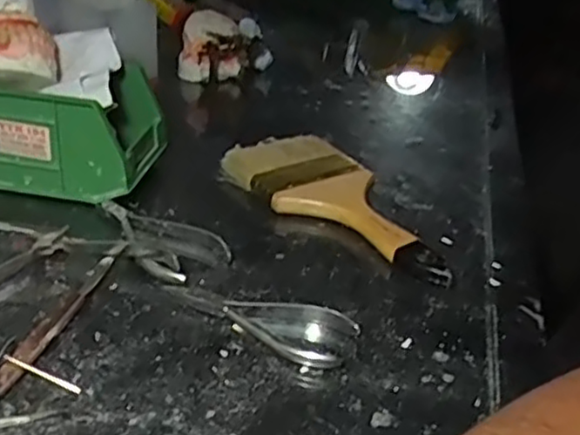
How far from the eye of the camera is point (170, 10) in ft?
3.33

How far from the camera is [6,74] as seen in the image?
517 mm

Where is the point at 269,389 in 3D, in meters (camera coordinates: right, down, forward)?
(-0.011, 0.095, 0.383)

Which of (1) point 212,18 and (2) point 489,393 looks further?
(1) point 212,18

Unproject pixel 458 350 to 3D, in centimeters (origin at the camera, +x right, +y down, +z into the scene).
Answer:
(10.1, 8.1, 42.6)

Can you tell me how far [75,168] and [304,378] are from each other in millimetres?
262

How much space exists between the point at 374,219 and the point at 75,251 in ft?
0.73

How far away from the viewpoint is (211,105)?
32.79 inches

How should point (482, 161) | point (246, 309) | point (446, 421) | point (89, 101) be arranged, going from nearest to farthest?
point (446, 421)
point (246, 309)
point (89, 101)
point (482, 161)

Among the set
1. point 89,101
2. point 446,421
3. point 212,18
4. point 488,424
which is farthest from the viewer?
point 212,18

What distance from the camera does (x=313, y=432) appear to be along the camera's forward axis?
1.179 ft

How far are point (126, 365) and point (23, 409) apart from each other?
0.06m

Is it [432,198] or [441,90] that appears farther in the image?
[441,90]

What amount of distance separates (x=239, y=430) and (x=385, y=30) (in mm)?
1117

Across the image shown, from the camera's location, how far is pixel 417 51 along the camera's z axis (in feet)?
4.52

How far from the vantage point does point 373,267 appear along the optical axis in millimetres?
509

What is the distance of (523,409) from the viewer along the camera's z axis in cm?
29.6

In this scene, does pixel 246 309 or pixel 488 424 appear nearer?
pixel 488 424

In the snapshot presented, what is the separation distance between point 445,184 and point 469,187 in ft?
0.07

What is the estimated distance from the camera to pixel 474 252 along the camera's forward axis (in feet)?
1.73

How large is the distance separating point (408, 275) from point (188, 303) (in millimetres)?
155

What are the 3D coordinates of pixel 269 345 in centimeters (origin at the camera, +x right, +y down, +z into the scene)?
(-1.2, 7.5, 40.9)

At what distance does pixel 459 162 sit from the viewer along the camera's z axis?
678 mm
